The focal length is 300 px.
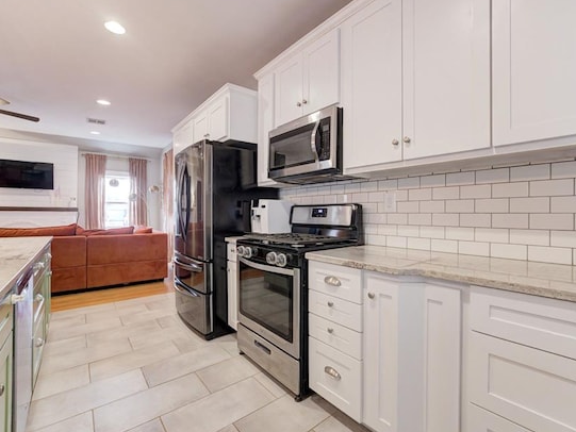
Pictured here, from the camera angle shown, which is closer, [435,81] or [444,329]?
[444,329]

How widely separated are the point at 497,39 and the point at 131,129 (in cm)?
577

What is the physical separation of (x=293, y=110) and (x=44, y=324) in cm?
252

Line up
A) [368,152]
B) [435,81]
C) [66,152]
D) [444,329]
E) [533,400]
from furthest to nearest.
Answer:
[66,152], [368,152], [435,81], [444,329], [533,400]

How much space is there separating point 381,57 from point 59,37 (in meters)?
2.72

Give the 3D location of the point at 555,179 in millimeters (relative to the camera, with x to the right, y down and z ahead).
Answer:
(1220, -168, 1354)

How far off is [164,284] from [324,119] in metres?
3.67

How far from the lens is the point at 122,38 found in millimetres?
2559

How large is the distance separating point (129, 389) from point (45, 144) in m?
6.28

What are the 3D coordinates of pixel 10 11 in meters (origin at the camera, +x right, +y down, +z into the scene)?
(-2.09, -1.54, 2.26)

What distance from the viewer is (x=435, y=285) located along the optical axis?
4.07 ft

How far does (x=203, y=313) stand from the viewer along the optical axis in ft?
8.42

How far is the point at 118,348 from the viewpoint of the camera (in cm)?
243

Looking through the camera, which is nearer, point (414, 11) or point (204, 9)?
point (414, 11)

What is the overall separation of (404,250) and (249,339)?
1249 mm

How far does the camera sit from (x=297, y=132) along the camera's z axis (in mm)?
2161

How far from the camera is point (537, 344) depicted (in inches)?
37.6

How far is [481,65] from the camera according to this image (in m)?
1.29

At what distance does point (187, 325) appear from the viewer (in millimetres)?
2877

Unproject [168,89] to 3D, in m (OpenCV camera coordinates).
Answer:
(-1.46, -1.54, 3.66)

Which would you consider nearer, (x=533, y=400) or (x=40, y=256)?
(x=533, y=400)

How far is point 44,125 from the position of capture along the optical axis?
536 cm

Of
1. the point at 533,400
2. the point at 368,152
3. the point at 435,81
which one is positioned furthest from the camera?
the point at 368,152
